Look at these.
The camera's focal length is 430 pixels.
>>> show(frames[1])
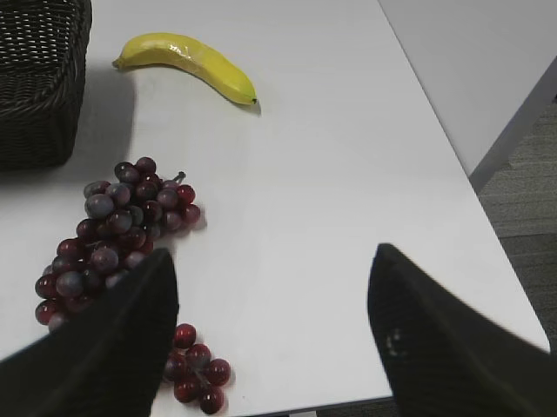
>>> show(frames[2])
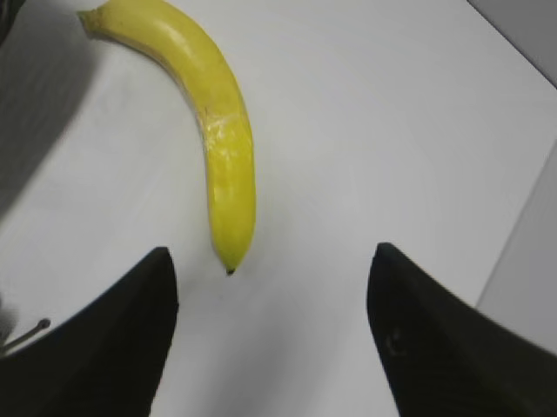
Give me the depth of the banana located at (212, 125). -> 27.3 cm
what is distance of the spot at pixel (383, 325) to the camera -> 10.9 cm
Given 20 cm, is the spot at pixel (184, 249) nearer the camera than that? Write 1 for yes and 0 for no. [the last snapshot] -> 0
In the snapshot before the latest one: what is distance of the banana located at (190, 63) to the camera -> 51.2 cm
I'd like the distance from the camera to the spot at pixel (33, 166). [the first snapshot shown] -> 42.1 cm
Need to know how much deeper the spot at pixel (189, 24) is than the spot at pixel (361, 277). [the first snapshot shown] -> 21.5 cm
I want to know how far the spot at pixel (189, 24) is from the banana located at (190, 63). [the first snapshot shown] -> 11.0 cm
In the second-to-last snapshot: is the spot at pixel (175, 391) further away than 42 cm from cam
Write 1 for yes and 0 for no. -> 0
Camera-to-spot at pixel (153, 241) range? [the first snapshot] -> 38.4 cm
